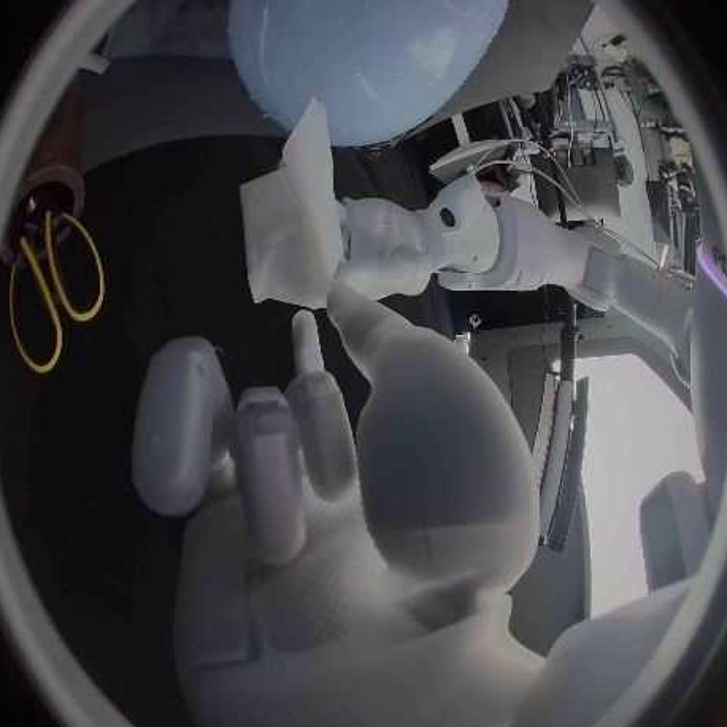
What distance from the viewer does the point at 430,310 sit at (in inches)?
82.84

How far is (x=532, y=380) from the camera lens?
1.86m

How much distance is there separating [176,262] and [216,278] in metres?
0.12

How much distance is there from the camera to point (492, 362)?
2.41m

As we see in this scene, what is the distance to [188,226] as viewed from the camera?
0.41 m

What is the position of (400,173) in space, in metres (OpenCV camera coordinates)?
(0.358, -1.439, 1.709)

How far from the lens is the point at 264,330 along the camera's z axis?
0.63 metres

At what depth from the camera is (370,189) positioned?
1.24 m

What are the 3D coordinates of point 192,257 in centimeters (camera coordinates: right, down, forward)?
(-45.1, -22.7, 43.1)

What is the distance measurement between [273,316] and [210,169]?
0.44m

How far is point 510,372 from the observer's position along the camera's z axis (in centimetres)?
211.9

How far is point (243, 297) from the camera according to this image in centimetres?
56.9

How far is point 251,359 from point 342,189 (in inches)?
33.71

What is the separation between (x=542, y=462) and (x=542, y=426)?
0.258ft

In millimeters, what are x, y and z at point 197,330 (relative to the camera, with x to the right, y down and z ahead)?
(-430, -70, 452)

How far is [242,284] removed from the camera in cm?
56.3

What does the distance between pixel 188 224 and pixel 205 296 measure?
0.17 meters
